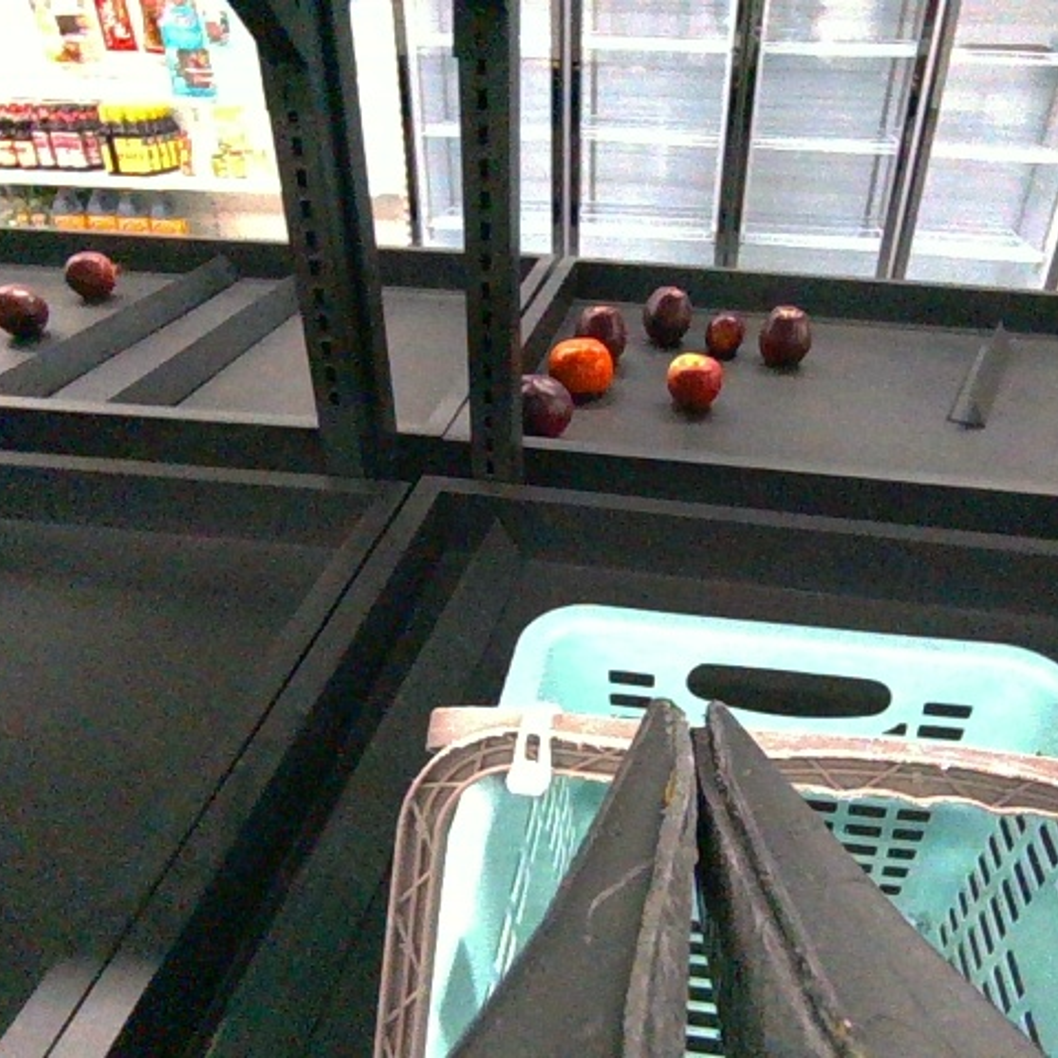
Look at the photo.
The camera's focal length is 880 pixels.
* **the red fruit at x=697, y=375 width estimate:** 0.07 meters
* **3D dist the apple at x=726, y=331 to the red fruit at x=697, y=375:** 0.21 meters
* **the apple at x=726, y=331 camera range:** 1.33 meters
